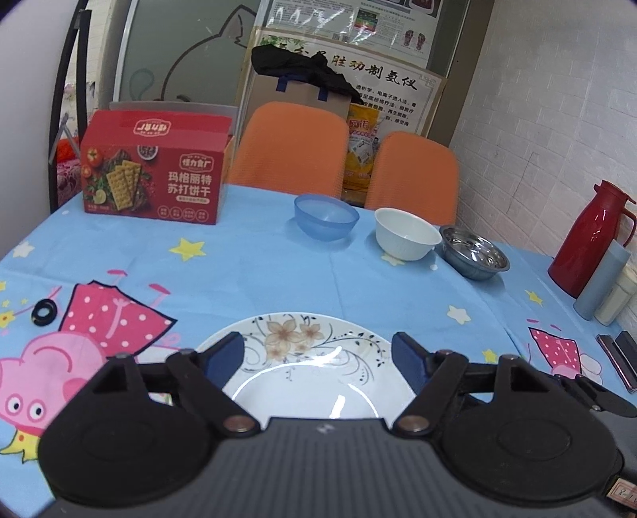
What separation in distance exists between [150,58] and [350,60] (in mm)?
1002

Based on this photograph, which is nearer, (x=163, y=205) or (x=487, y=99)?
(x=163, y=205)

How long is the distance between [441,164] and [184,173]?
941 mm

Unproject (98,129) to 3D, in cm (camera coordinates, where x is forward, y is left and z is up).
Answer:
(28.9, 32.2, 18.9)

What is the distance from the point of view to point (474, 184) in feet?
3.780

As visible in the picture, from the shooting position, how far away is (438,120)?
131.2cm

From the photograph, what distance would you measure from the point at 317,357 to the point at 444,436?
188 millimetres

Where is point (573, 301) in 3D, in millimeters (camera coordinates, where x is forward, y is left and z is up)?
(520, -577, -85)

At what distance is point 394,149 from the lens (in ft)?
3.173

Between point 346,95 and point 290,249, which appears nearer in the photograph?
point 290,249

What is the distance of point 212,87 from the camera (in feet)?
3.810

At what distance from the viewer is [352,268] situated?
397mm

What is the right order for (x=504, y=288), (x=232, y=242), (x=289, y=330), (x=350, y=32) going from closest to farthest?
(x=289, y=330) < (x=232, y=242) < (x=504, y=288) < (x=350, y=32)

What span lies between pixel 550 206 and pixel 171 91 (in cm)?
167.2

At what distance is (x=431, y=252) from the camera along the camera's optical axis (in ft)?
1.614

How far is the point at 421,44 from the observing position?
107.8 cm

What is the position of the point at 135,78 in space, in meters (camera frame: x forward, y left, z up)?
(1.045, 0.989, 0.952)

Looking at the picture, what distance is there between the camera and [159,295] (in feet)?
0.860

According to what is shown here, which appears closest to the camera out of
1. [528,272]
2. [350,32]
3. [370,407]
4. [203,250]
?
[370,407]

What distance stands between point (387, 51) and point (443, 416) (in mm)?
1491

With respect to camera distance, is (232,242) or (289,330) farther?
(232,242)

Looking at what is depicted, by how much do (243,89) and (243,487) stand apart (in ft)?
4.580

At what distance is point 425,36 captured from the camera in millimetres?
1052
